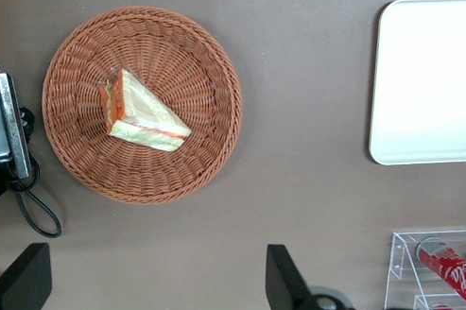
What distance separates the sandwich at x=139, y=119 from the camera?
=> Approximately 47.2 centimetres
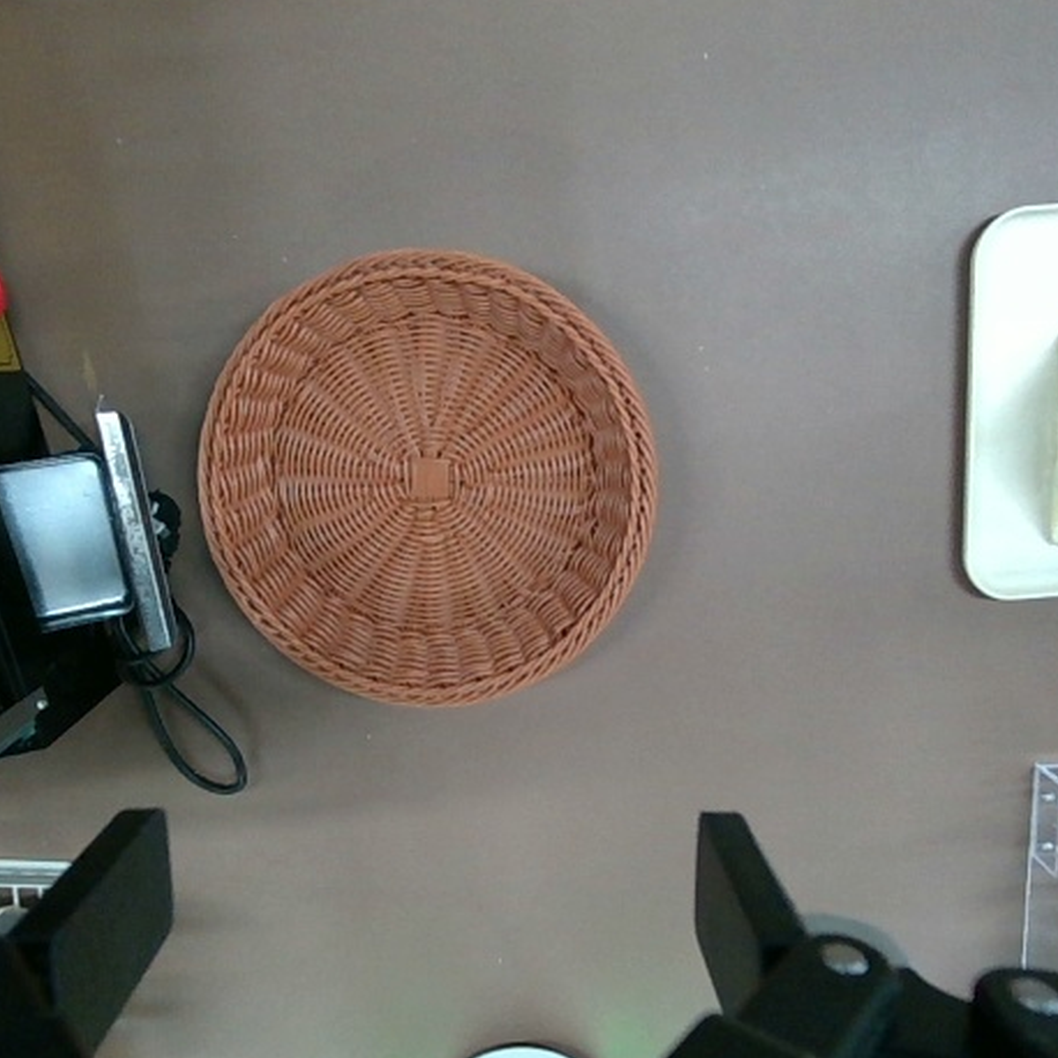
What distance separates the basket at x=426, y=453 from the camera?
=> Approximately 60.5 centimetres
